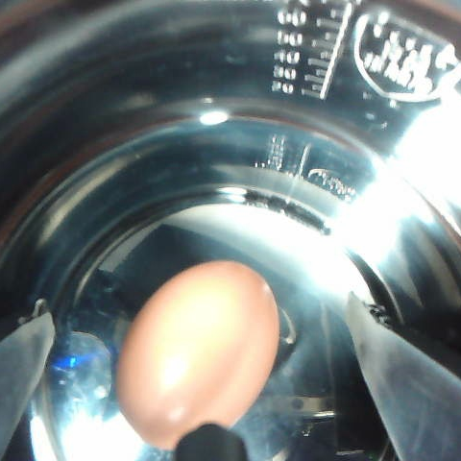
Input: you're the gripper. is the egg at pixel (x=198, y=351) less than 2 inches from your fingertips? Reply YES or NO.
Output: YES
